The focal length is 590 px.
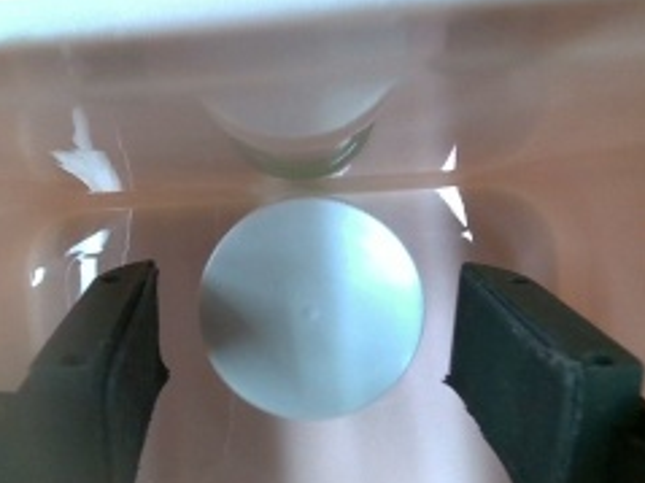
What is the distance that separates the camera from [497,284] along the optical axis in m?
0.097

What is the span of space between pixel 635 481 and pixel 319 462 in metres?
0.103

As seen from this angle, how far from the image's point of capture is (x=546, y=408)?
79 mm

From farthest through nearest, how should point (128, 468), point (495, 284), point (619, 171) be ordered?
1. point (619, 171)
2. point (495, 284)
3. point (128, 468)

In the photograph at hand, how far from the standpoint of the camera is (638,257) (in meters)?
0.161

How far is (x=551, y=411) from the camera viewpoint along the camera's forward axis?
7.8 centimetres

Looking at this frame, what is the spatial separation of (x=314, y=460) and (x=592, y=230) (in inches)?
3.78

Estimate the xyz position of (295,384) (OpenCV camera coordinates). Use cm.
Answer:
(-0.4, 2.2, 9.0)

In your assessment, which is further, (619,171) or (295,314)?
(619,171)

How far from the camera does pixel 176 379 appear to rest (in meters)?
0.162

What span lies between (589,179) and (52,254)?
0.147m

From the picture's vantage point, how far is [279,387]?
0.085 meters

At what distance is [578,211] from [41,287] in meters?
0.148

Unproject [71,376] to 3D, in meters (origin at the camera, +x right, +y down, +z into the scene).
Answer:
(-0.030, 0.016, 0.066)

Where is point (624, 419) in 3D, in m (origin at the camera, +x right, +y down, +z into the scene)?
(0.036, 0.022, 0.074)

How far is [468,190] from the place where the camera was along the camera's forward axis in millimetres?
160

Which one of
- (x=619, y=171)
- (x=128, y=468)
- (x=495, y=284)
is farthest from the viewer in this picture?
(x=619, y=171)

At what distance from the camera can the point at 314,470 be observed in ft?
0.534

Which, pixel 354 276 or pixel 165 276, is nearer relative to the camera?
pixel 354 276

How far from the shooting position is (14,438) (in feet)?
0.187

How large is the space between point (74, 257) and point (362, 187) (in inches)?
3.30

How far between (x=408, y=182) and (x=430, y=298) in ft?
0.103

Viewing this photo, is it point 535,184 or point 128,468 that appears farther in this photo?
point 535,184
